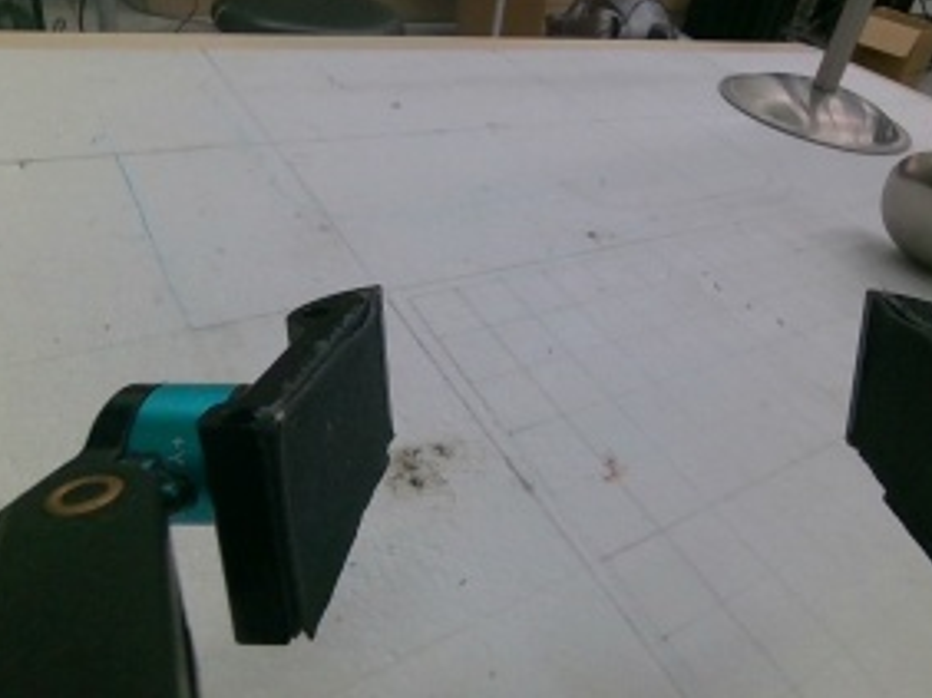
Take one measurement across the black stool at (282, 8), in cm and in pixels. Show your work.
Actual size ≈ 29.4 cm
Edges: (213, 8), (388, 8)
Size in pixels = 388 − 213 = 175 px
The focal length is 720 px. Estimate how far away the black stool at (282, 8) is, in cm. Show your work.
Distance = focal length × actual size / size in pixels = 720 × 29.4 / 175 = 121.0 cm
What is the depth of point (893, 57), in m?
2.771
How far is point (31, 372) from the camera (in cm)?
19.8
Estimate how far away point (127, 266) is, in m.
0.243
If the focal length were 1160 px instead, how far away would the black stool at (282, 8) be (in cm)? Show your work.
Distance = focal length × actual size / size in pixels = 1160 × 29.4 / 175 = 194.9 cm
